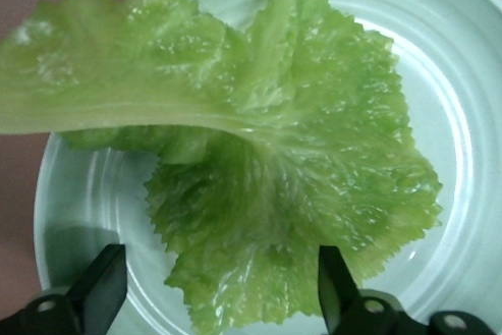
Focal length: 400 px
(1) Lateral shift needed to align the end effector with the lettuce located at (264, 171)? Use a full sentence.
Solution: Taken left-right from the claw, the lettuce located at (264, 171) is located 16 millimeters right.
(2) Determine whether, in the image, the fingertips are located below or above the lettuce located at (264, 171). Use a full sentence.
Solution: The fingertips appear below the lettuce located at (264, 171) in the image.
